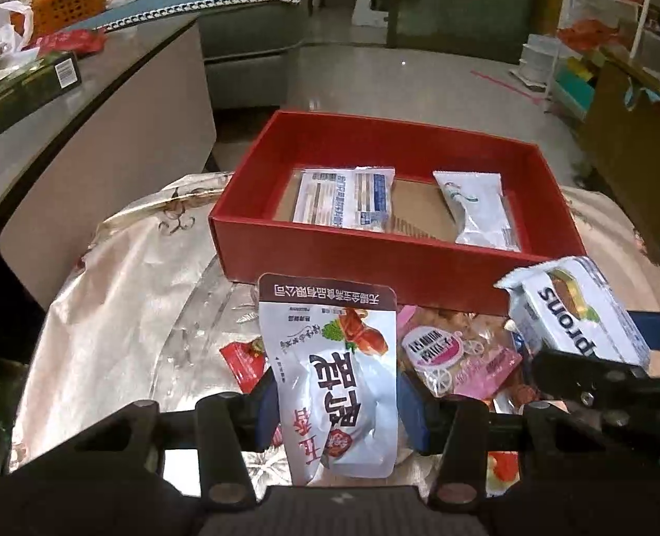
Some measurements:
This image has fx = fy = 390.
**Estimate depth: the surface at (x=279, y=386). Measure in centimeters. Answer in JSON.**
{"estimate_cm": 13.5}

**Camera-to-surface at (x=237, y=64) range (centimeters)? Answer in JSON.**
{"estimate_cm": 75.8}

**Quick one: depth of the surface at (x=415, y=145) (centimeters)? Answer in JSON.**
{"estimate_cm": 38.5}

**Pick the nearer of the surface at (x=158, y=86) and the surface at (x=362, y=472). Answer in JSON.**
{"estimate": "surface at (x=362, y=472)"}

